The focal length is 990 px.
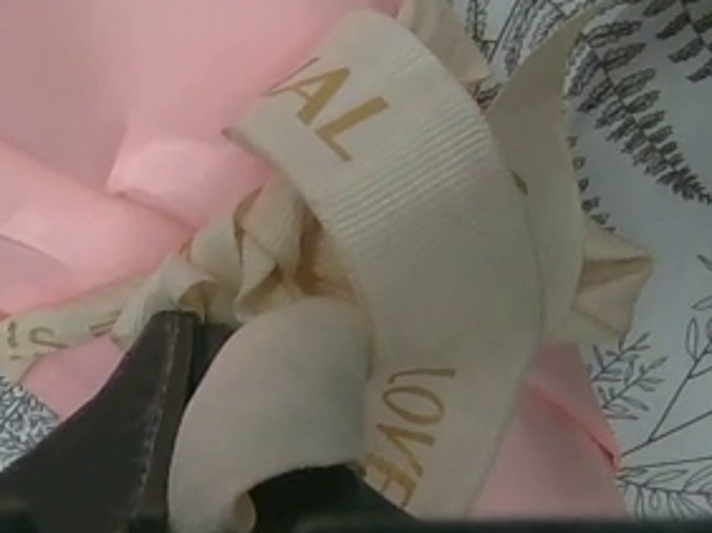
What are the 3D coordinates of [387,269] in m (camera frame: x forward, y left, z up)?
(0.122, -0.004, 0.000)

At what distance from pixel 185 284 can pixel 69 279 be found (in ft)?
0.139

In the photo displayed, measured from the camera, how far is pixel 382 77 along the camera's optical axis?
125 millimetres

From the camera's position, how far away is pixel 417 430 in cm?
14.9

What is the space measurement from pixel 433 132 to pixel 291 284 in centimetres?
3.1

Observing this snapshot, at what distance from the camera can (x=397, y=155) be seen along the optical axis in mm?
121

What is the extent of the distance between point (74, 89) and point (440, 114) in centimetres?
8.2

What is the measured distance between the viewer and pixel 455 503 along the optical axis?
0.157 meters

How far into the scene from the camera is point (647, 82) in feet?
0.646

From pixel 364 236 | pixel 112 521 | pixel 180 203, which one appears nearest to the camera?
pixel 112 521

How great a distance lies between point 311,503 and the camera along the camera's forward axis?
8.1 centimetres

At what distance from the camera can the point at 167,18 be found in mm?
170

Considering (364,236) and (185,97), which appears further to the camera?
(185,97)

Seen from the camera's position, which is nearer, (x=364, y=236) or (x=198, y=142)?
(x=364, y=236)

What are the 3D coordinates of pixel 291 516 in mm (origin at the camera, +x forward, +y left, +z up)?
(77, 5, -19)

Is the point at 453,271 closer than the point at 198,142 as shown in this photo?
Yes

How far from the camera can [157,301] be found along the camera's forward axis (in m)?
0.152

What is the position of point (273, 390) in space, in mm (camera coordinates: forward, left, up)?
(106, 9, -13)

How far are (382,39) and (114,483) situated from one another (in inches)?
2.77

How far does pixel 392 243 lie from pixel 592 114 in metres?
0.092

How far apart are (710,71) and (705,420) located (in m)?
0.073

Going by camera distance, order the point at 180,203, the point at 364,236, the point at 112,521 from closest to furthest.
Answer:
the point at 112,521, the point at 364,236, the point at 180,203

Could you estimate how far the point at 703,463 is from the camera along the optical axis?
22.5cm
